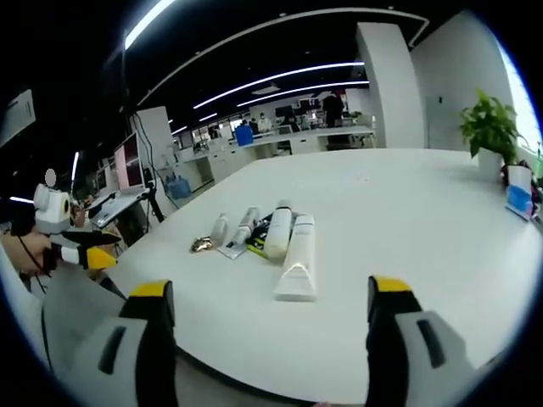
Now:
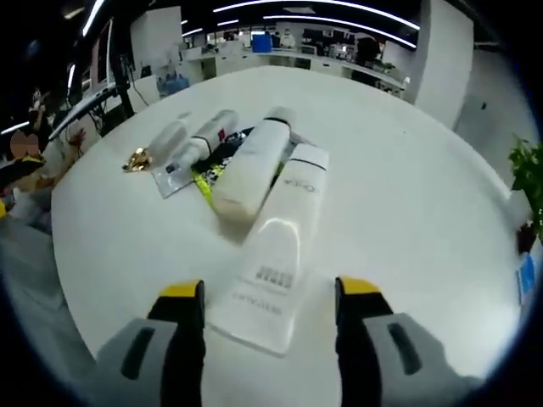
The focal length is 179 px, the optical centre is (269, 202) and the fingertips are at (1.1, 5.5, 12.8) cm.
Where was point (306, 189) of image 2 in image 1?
[305, 234]
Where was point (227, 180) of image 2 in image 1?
[270, 239]
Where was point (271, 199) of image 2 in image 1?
[291, 243]
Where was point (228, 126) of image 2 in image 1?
[256, 217]
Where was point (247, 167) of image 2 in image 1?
[277, 232]
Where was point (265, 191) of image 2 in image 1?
[288, 240]
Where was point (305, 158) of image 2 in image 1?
[301, 222]
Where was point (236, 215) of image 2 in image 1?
[278, 253]
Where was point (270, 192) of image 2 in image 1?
[290, 240]
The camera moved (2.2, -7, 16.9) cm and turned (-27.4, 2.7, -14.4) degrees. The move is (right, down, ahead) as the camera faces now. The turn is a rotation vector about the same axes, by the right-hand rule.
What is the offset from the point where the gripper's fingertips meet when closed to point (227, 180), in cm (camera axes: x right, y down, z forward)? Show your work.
Same point in image 1: (270, 239)
Lens distortion: small
With the camera's turn undone = (270, 239) rotated by (27.4, -2.7, 14.4) degrees = (263, 150)
Disparity in x = 263 - 227 = 36 px
Pixels from centre = 263 - 269 = -6 px
Depth = (focal length × move right - pixels from centre × move ahead) / disparity = (179 × 2.2 - (-6) × 16.9) / 36 = (393.8 - (-101.4)) / 36 = 495.2 / 36 = 13.8 cm
Right of the camera = (x - centre x) × depth / focal length = (227 - 269) × 13.8 / 179 = -3.2 cm
Down from the camera = (y - centre y) × depth / focal length = (180 - 202) × 13.8 / 179 = -1.7 cm
From the fingertips = (right, down, depth) - fingertips = (-3.2, -1.7, 13.8) - (1.1, 5.5, 12.8) = (-4.3, -7.2, 1.0) cm
Is that point where the fingertips would close? no
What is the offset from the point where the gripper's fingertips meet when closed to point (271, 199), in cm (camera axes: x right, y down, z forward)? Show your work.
Same point in image 1: (291, 243)
Lens distortion: small
With the camera's turn undone = (291, 243) rotated by (27.4, -2.7, 14.4) degrees = (282, 160)
Disparity in y = 160 - 199 = -39 px
Pixels from centre = 160 - 202 = -42 px
Depth = (focal length × move down - pixels from centre × move ahead) / disparity = (179 × (-7) - (-42) × 16.9) / (-39) = (-1253 - (-709.8)) / (-39) = -543.2 / (-39) = 13.9 cm
Right of the camera = (x - centre x) × depth / focal length = (271 - 269) × 13.9 / 179 = 0.2 cm
Down from the camera = (y - centre y) × depth / focal length = (199 - 202) × 13.9 / 179 = -0.2 cm
From the fingertips = (right, down, depth) - fingertips = (0.2, -0.2, 13.9) - (1.1, 5.5, 12.8) = (-0.9, -5.7, 1.1) cm
Is that point where the fingertips would close? no
